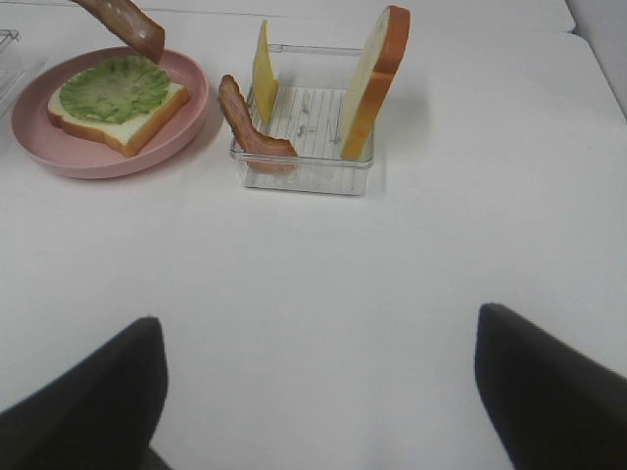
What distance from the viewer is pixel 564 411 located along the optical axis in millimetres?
84

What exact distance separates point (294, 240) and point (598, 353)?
25.7 centimetres

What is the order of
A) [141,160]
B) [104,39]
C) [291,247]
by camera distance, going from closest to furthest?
[291,247], [141,160], [104,39]

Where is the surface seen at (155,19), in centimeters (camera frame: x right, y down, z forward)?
(-22.3, -27.9, 69.7)

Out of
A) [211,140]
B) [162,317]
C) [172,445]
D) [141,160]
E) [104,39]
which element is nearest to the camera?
[172,445]

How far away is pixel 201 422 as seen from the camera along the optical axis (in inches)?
13.52

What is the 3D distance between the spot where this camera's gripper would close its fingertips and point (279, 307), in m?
0.285

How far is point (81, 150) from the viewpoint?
0.518 m

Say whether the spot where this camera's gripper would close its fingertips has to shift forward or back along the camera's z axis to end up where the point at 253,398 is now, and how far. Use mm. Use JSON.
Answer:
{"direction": "forward", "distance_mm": 233}

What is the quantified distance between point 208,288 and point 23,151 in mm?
236

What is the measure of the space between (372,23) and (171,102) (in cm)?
31.6

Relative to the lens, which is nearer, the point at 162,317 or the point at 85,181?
the point at 162,317

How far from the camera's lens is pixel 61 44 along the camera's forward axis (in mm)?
656

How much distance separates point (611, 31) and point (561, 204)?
277 mm

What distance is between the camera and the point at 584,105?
0.568 m

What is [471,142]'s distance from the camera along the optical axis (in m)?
0.529

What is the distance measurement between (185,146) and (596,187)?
420 millimetres

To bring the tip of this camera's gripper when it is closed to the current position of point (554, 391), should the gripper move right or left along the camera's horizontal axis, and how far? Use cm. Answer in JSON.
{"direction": "right", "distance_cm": 4.2}

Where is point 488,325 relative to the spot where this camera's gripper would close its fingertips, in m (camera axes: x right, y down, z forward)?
(0.040, -0.006, -0.008)

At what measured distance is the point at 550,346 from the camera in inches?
3.74

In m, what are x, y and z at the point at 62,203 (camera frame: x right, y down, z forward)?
(-0.242, -0.013, 0.476)

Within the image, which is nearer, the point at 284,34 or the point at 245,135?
the point at 245,135

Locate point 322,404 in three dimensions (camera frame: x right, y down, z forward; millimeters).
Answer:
(7, 134, 350)

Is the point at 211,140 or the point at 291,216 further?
the point at 211,140

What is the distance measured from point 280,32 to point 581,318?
1.660ft

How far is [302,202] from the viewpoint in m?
0.476

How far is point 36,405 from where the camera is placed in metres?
0.079
